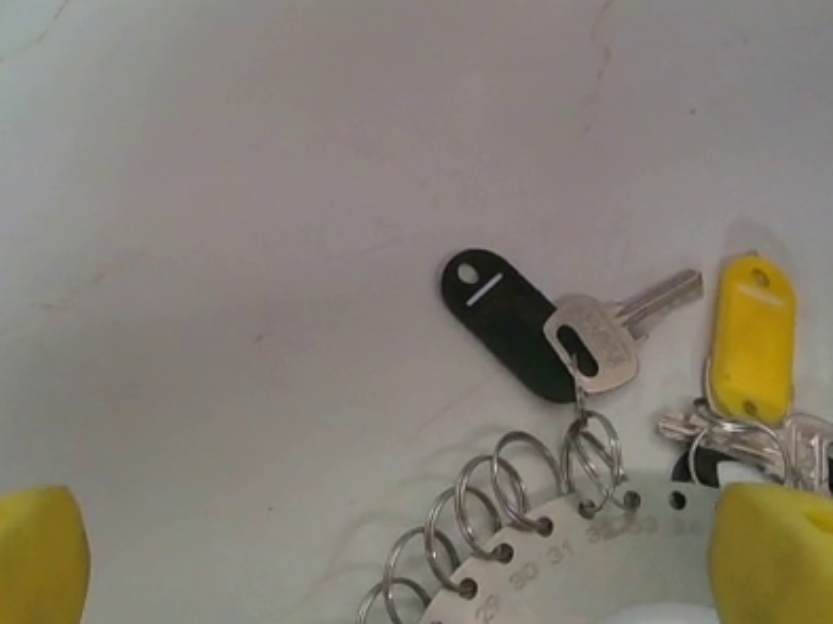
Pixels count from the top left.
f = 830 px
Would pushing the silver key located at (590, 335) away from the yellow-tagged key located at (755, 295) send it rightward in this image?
no

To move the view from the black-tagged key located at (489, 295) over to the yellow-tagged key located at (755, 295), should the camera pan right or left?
right

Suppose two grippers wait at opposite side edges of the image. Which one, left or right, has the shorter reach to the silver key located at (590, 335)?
right

